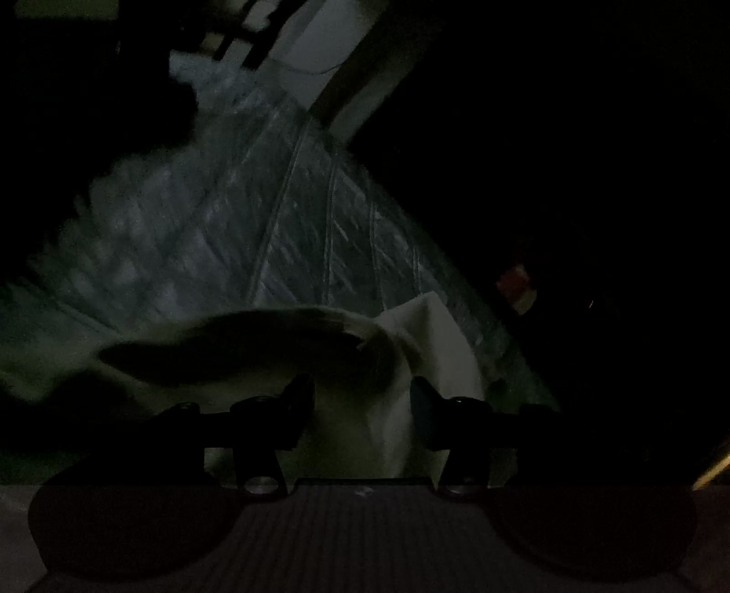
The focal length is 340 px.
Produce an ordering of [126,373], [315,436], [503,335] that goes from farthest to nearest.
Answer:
1. [503,335]
2. [315,436]
3. [126,373]

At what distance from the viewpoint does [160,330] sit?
0.370 feet

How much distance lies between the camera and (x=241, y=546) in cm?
3.6

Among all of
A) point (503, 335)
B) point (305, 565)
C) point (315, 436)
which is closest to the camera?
point (305, 565)

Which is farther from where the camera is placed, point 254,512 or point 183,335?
point 183,335

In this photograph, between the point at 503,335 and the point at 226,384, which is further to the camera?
the point at 503,335

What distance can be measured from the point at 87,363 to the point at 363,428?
0.396 feet

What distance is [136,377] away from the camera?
0.320 ft

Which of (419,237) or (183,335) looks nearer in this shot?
(183,335)

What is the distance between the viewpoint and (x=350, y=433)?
0.14 metres

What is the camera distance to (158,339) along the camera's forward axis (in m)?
0.11

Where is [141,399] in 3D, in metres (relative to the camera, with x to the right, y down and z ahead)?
(-0.078, 0.038, 0.094)

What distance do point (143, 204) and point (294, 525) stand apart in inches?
7.65

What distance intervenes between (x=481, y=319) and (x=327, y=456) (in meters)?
0.27

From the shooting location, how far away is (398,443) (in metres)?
0.14

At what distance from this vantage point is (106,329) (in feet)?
0.36

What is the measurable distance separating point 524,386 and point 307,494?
1.080 feet

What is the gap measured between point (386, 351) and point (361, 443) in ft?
0.16

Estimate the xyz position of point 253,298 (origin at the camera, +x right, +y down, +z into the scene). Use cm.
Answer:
(-6.1, 0.4, 18.0)

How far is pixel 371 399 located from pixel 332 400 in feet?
0.07

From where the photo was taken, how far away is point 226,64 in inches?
16.88

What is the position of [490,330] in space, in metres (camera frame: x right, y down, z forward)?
(0.140, 0.044, 0.352)

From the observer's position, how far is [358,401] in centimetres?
15.5
